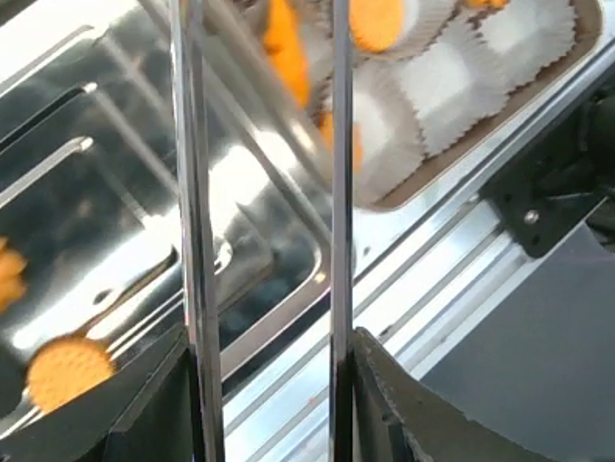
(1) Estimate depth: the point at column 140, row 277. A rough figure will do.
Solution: 14 inches
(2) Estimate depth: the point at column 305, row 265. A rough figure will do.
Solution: 15 inches
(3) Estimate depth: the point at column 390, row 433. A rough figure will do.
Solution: 3 inches
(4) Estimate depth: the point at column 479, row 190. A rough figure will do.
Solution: 16 inches
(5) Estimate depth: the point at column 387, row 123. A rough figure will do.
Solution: 15 inches
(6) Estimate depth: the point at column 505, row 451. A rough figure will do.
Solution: 3 inches
